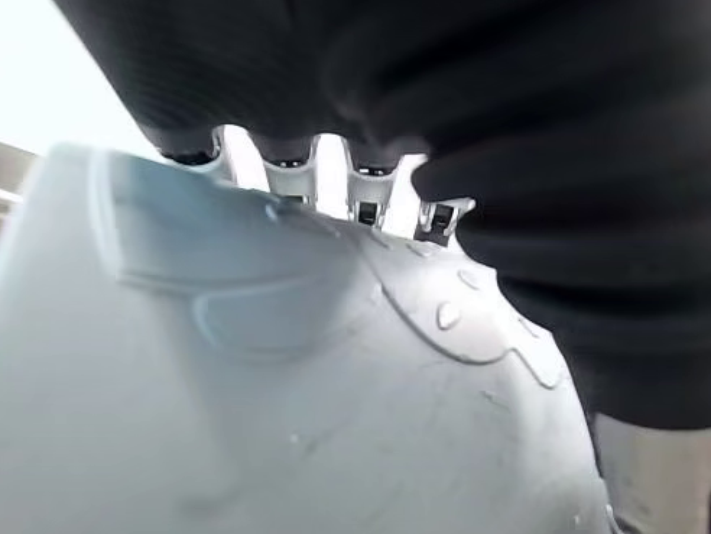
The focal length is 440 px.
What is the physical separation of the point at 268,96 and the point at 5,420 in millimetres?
78

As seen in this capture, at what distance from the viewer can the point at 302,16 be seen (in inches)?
3.04

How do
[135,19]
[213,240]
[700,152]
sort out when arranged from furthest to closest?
[213,240] > [135,19] > [700,152]

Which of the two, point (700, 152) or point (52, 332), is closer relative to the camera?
point (700, 152)

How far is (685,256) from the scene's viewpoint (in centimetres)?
5.7

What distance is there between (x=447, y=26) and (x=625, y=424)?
0.279 feet

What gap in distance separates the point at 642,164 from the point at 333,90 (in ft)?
0.183

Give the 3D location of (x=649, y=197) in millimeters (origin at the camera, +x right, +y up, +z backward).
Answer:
(44, 10, -61)

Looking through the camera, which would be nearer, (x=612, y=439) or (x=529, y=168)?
(x=529, y=168)

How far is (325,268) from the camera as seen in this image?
101 mm

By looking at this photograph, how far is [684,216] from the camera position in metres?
0.061

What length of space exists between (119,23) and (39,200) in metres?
0.040

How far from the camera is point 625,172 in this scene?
0.198ft

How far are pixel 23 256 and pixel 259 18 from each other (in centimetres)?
6.5

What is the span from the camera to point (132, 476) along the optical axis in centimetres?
8.5

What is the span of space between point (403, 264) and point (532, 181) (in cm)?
3.7

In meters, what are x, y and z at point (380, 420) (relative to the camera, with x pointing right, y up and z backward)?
(0.006, -0.037, -0.103)

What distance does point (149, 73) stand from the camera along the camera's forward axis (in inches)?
3.77

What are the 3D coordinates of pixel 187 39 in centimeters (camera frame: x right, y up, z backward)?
(-3.0, 4.0, -8.7)

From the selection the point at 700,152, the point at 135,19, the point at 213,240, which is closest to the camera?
the point at 700,152

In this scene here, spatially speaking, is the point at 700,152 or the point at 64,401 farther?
the point at 64,401

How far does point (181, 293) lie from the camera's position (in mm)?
99

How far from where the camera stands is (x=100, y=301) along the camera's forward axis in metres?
0.094
